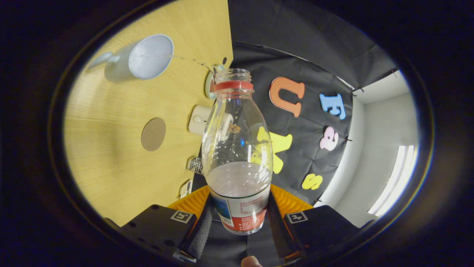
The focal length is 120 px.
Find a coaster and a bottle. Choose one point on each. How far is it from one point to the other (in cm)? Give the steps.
Coaster: pixel (153, 133), depth ≈ 26.7 cm
Bottle: pixel (237, 148), depth ≈ 8.7 cm
Gap across the image ≈ 23.4 cm
Depth gap = 26.7 − 8.7 = 18.0 cm
Distance = √(gap across the image² + depth gap²) = √(23.4² + 18.0²) = 29.5 cm
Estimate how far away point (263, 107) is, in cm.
83.6
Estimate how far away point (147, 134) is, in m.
0.24
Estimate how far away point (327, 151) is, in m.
0.96
